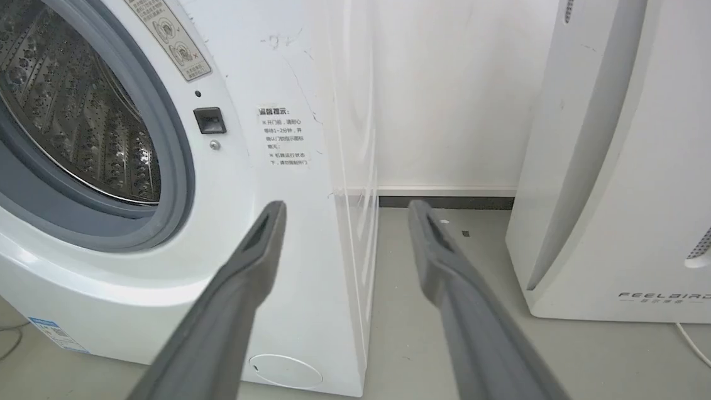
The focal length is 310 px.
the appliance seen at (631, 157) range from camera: 365 mm
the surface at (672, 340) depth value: 545 mm
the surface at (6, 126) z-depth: 368 mm
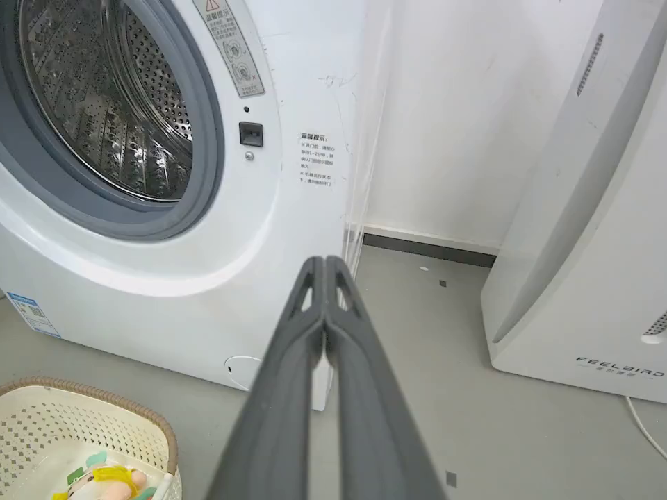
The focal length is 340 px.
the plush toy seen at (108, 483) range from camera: 415 mm
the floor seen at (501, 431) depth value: 602 mm
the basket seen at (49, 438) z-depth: 493 mm
